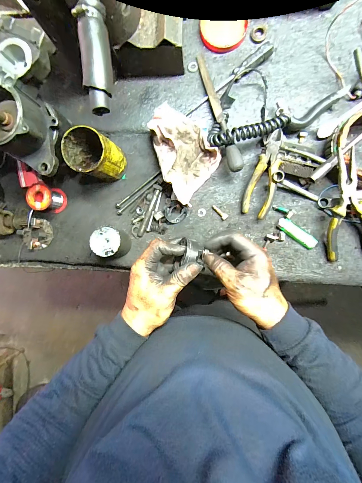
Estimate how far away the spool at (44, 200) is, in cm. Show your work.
Opposite edges: (25, 198), (67, 198)
Physical size across the line of sight ≈ 8.6 cm
Size in pixels = 67 - 25 = 42 px
Focal length ≈ 230 px
Distance = focal length × physical size / size in pixels = 230 × 8.6 / 42 = 47.1 cm
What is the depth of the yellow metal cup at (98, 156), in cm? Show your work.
Opposite edges: (60, 143), (127, 163)
Physical size across the line of sight ≈ 13.0 cm
Size in pixels = √((127 - 60)² + (163 - 143)²) = 70 px
Distance = focal length × physical size / size in pixels = 230 × 13.0 / 70 = 42.7 cm
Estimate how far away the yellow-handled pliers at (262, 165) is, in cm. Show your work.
Opposite edges: (279, 129), (245, 214)
Physical size across the line of sight ≈ 17.0 cm
Size in pixels = √((279 - 245)² + (214 - 129)²) = 92 px
Distance = focal length × physical size / size in pixels = 230 × 17.0 / 92 = 42.5 cm
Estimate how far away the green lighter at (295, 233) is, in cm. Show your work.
Opposite edges: (278, 220), (315, 247)
Physical size across the line of sight ≈ 8.9 cm
Size in pixels = √((315 - 278)² + (247 - 220)²) = 46 px
Distance = focal length × physical size / size in pixels = 230 × 8.9 / 46 = 44.5 cm
